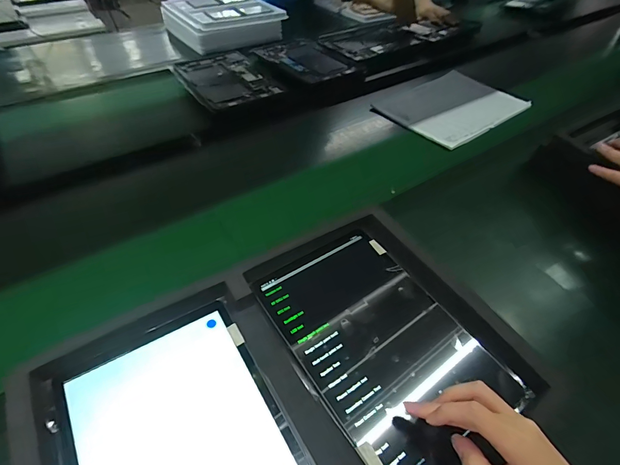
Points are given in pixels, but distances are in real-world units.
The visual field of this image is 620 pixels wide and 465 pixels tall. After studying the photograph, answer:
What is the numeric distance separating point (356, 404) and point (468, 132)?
21.28 inches

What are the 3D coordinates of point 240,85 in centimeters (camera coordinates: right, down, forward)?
(-14.8, -31.1, 76.1)

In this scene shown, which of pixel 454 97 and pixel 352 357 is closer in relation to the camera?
pixel 352 357

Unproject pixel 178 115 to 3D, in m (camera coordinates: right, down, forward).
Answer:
(-0.264, -0.236, 0.722)

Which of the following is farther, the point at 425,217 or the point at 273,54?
the point at 273,54

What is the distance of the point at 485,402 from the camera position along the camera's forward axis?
290 millimetres

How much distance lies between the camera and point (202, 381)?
41.2cm

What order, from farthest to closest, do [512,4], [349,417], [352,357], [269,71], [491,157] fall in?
[512,4] → [269,71] → [491,157] → [352,357] → [349,417]

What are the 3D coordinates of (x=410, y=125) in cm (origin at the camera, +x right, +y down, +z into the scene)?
(19.7, -21.0, 70.4)

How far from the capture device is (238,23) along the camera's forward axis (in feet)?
2.907

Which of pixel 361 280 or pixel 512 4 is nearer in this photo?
pixel 361 280

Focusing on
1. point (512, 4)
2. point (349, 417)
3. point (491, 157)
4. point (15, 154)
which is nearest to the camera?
point (349, 417)

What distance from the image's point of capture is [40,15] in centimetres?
118.0

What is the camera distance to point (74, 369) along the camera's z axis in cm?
33.4

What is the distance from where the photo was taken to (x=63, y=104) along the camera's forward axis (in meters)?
0.733

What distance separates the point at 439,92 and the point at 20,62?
1.309 metres

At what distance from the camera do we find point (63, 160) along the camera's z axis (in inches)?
25.26

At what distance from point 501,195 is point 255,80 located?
541mm

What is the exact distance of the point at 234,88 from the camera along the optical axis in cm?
75.2

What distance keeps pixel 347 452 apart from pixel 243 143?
93.2cm

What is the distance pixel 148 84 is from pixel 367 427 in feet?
2.584

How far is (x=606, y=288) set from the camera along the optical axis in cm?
53.3

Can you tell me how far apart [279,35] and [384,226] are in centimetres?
76.0
